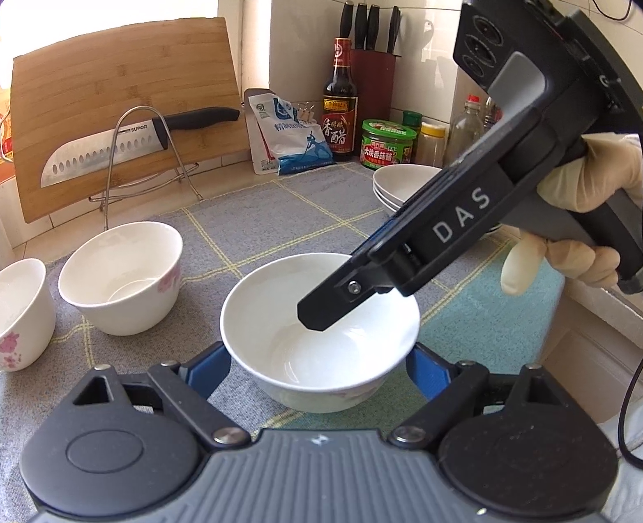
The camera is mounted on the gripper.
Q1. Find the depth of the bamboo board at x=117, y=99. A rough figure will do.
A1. The depth is 30 cm.

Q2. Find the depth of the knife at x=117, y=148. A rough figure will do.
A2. The depth is 31 cm.

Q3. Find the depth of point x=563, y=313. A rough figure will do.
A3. The depth is 40 cm.

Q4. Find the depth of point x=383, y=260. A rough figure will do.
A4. The depth is 9 cm.

